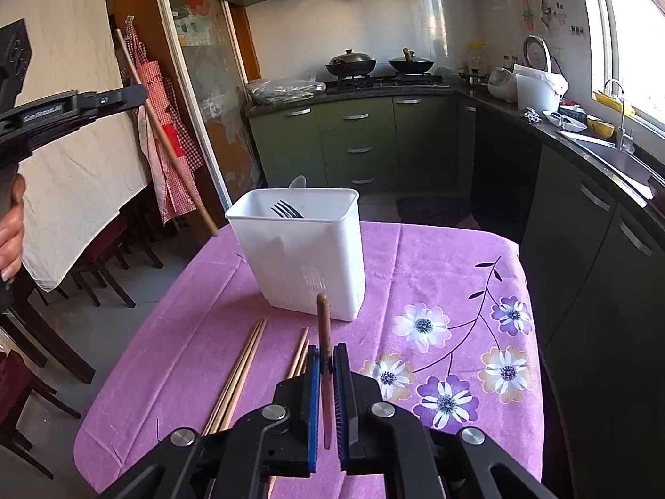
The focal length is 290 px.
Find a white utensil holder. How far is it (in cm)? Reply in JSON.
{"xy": [305, 253], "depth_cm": 29.9}
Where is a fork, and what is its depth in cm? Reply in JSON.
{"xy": [287, 209], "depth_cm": 31.5}
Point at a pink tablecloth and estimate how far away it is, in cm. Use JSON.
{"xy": [442, 267], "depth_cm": 40.7}
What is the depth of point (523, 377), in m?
0.259
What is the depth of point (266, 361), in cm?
34.8
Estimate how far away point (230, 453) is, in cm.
6.2
